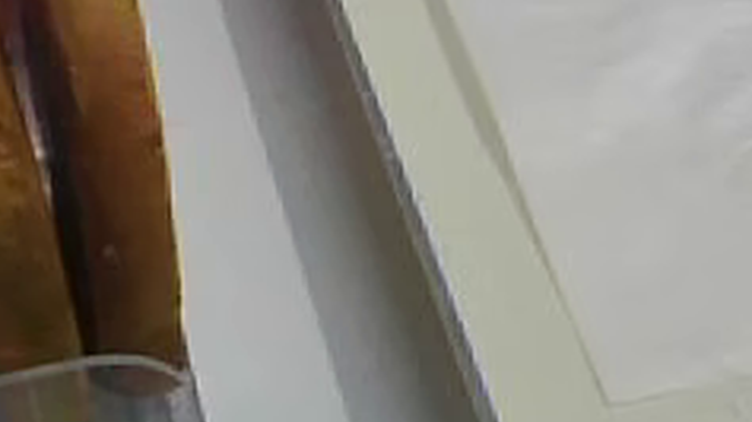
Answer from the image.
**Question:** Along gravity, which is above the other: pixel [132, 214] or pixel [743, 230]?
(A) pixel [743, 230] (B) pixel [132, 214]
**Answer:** B

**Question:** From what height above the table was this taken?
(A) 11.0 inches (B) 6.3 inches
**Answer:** A

